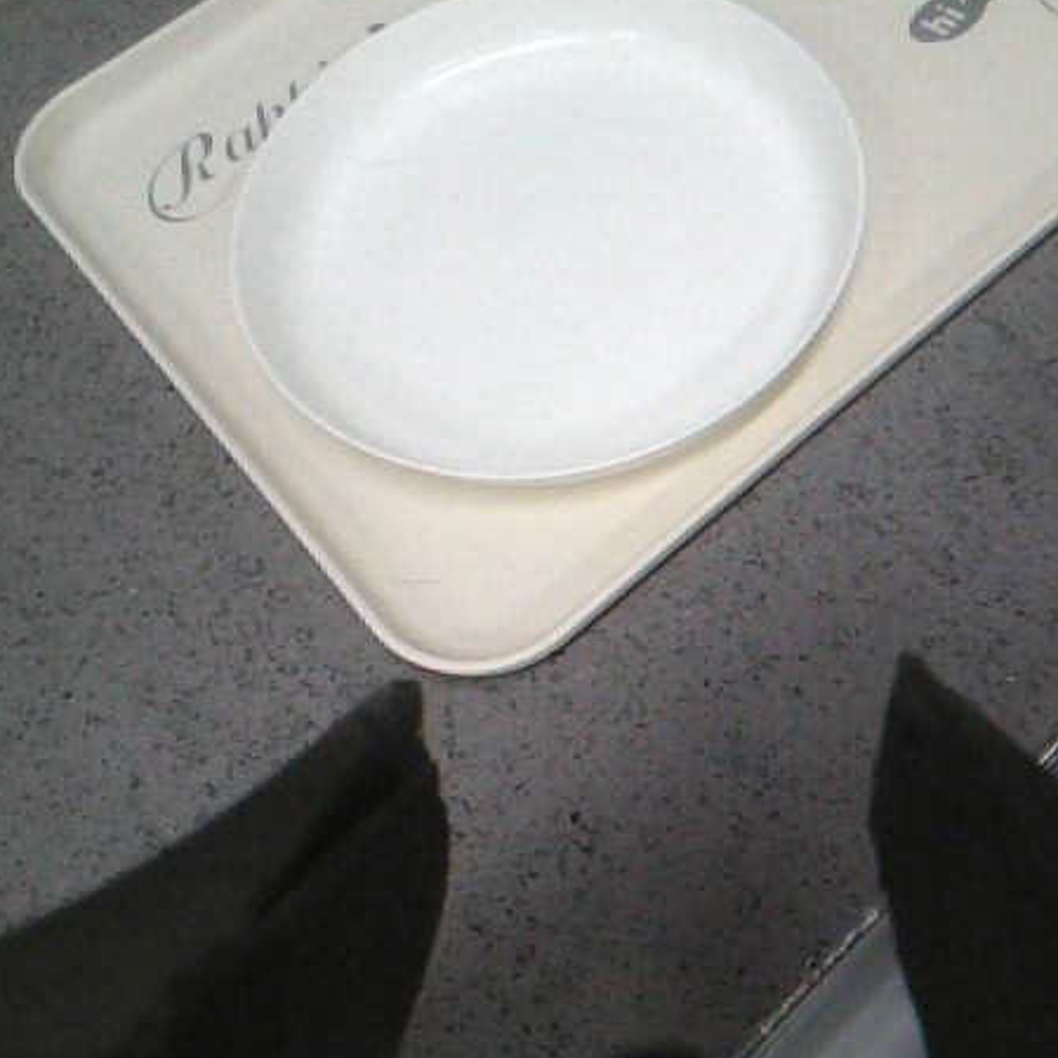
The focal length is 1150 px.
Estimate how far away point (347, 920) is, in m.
0.087
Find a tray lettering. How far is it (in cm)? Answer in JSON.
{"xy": [246, 151], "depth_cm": 38.1}
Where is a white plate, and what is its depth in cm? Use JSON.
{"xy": [552, 222], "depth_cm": 35.1}
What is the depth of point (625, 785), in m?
0.275
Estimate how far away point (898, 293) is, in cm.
32.8
